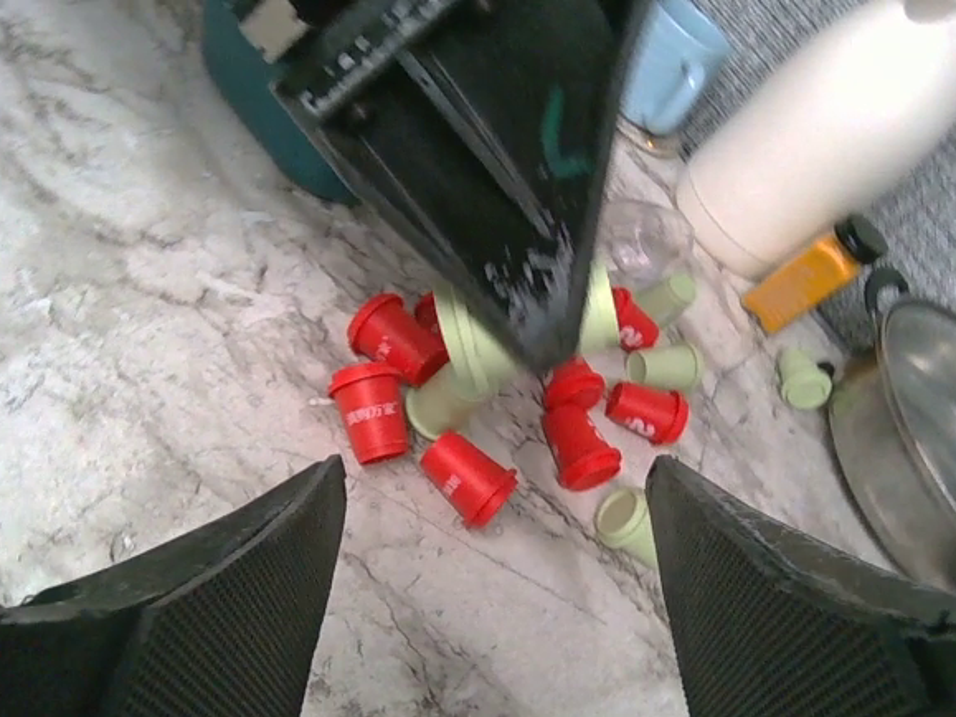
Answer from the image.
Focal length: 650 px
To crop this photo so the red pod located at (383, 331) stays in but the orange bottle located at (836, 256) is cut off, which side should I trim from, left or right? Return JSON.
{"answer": "right"}
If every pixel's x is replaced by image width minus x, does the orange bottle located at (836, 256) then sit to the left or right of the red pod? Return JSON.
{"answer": "left"}
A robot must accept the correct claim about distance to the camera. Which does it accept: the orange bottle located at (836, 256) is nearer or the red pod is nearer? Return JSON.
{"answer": "the red pod is nearer"}
